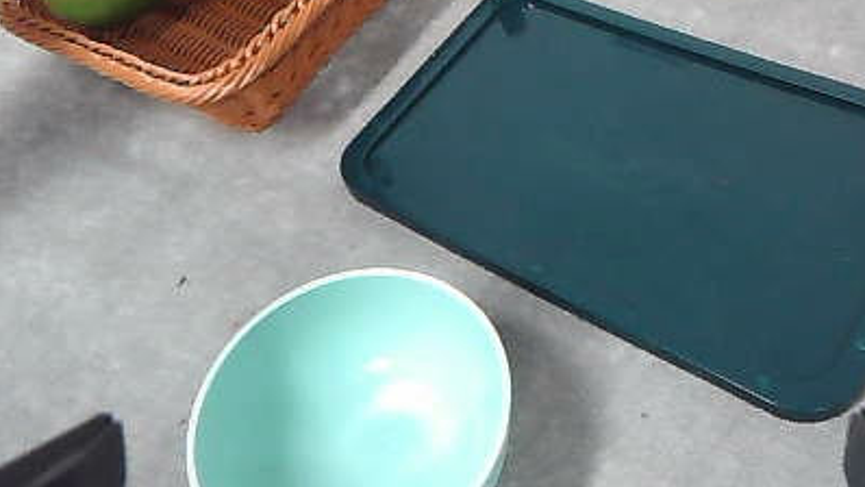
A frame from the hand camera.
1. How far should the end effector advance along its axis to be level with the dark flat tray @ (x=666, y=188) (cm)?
31.5 cm
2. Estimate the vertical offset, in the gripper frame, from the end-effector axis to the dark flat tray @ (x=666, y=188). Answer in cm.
8.1 cm down
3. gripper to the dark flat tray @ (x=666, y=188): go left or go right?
right
